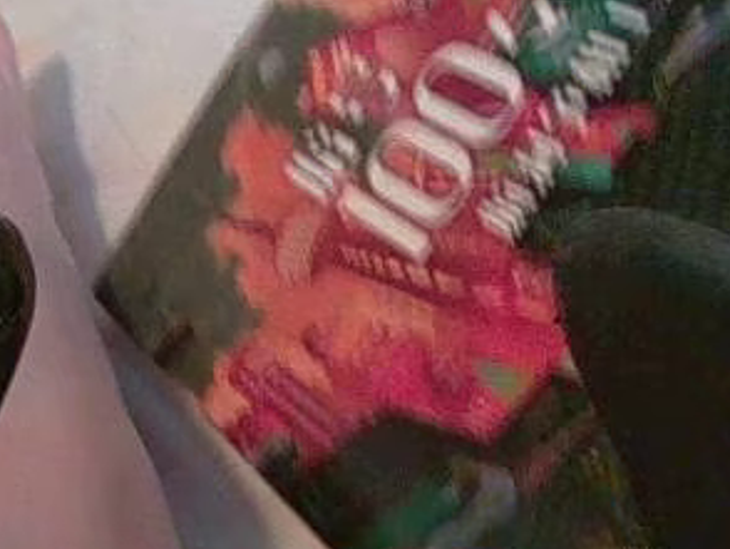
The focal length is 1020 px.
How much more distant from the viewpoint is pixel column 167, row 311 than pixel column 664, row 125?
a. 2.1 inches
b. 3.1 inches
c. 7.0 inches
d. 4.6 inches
a

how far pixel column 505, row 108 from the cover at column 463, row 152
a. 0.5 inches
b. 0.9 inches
a

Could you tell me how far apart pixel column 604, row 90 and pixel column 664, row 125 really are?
0.5 inches

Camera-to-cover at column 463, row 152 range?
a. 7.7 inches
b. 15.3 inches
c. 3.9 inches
a

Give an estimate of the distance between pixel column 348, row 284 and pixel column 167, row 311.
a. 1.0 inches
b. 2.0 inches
b

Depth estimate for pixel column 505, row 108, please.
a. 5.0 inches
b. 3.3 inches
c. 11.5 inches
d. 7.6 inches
d

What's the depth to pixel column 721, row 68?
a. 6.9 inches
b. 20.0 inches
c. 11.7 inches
a

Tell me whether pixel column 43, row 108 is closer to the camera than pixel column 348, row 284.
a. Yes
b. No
b

